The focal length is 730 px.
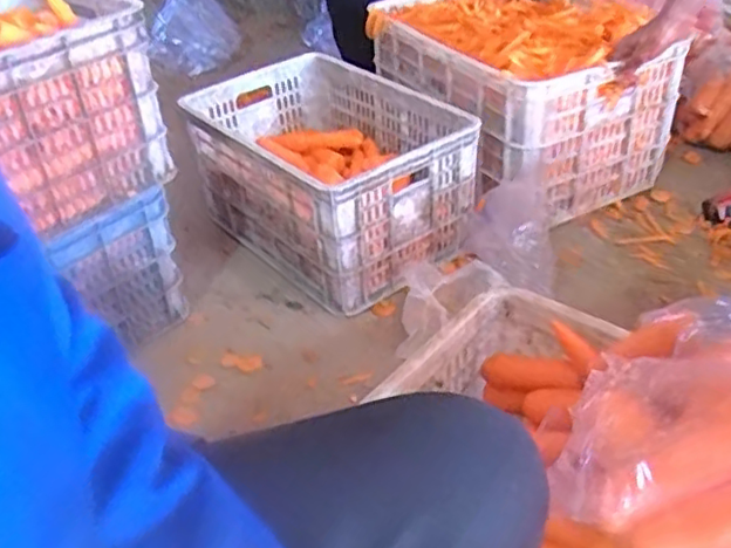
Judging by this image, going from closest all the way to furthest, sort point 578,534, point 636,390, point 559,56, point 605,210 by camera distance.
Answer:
point 636,390
point 578,534
point 559,56
point 605,210

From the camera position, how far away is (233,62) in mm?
2301

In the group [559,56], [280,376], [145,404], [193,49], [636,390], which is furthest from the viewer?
[193,49]

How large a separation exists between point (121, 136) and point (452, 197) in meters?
0.591

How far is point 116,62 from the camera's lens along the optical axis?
104.1 centimetres

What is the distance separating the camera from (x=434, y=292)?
132.9 centimetres

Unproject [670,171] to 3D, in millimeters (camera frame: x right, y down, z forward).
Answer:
(679, -228, 1625)

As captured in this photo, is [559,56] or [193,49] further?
[193,49]

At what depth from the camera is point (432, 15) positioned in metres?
1.708

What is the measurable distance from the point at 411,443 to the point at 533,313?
1.520 ft

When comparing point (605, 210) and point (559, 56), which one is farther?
point (605, 210)

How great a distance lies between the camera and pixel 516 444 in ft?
1.475

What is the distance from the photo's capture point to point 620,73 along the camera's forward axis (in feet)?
4.361

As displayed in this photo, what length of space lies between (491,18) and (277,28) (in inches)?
42.43

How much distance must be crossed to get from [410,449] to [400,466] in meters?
0.016

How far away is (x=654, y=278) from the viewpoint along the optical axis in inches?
53.23

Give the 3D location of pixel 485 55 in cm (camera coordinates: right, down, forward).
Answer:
(24.0, -43.6, 145.7)

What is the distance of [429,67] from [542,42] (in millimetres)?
250

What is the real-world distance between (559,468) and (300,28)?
2.214 meters

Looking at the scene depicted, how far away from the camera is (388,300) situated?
4.272 feet

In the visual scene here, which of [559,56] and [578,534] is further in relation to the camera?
[559,56]

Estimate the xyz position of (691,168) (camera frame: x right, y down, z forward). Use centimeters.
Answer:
(72.7, -23.6, 162.7)

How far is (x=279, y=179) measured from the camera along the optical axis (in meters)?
1.260
